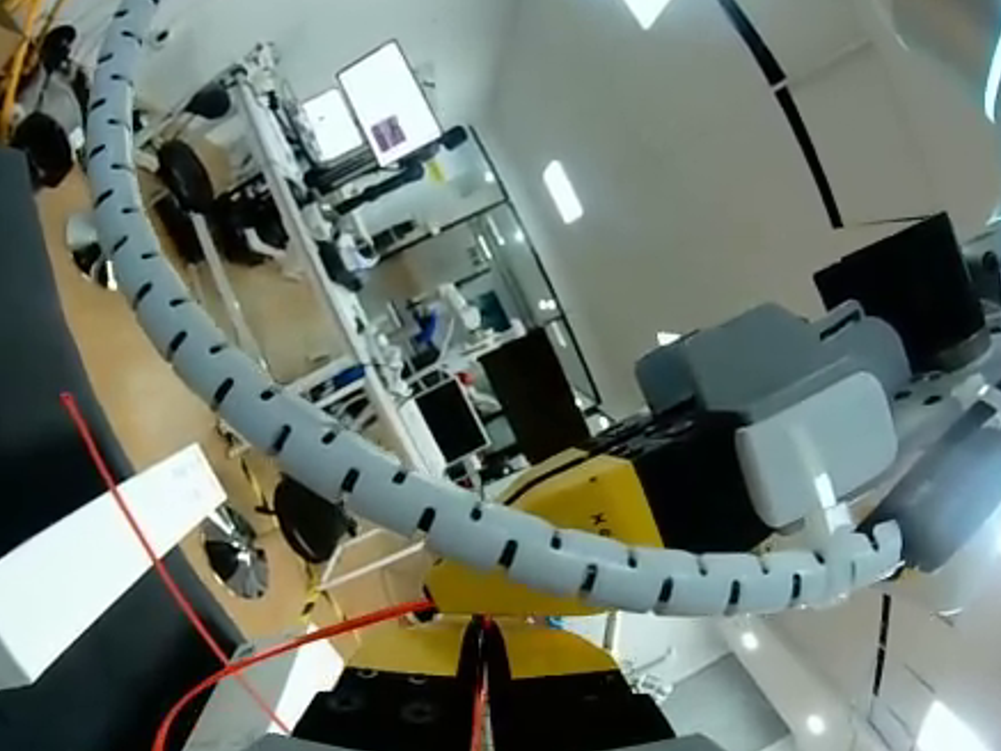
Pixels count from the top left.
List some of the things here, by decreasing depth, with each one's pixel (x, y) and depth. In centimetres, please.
1. computer monitor: [527, 376], 231.3 cm
2. computer monitor: [445, 408], 221.3 cm
3. computer monitor: [392, 113], 198.0 cm
4. black office chair: [312, 525], 162.0 cm
5. black office chair: [182, 170], 128.7 cm
6. black office chair: [214, 101], 123.3 cm

